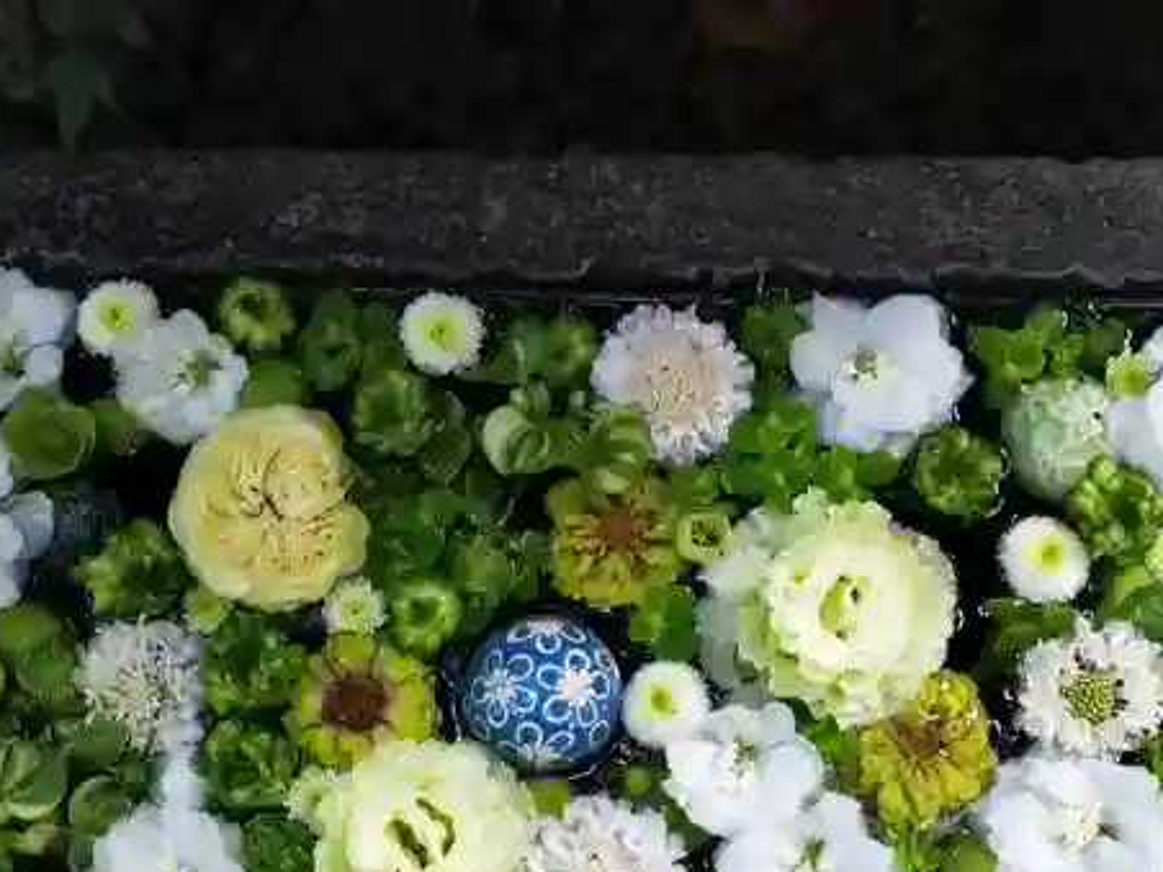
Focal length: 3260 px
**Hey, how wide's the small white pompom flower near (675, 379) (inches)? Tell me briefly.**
Somewhere near 2.2in.

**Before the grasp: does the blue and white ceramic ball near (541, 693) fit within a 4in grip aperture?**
Yep.

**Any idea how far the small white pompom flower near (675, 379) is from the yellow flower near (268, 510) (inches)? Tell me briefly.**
The distance is about 5.8in.

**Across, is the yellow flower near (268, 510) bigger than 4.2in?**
Nope.

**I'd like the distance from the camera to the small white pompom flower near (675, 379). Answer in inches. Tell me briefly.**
About 44.5in.

